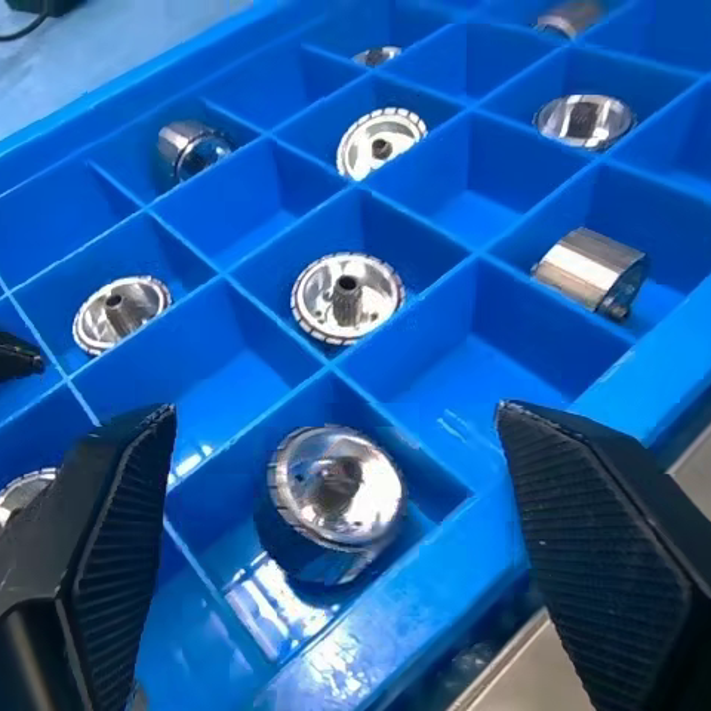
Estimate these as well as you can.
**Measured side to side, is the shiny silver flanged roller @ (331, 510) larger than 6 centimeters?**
no

